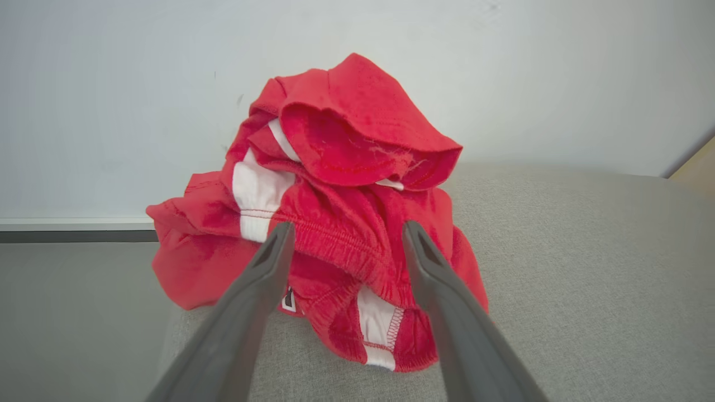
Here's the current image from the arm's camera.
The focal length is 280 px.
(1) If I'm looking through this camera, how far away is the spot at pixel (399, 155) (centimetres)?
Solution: Looks like 15.5cm.
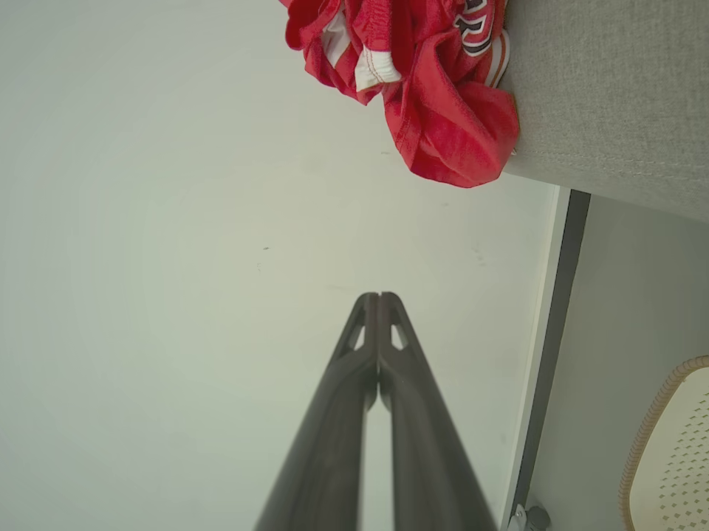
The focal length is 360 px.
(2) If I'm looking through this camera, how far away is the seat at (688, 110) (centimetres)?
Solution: Looks like 13.2cm.
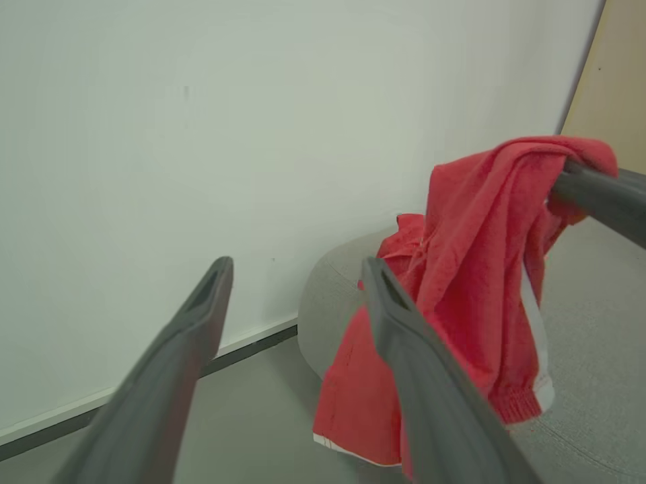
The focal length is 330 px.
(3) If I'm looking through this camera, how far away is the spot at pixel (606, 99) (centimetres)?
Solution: Looks like 110.6cm.
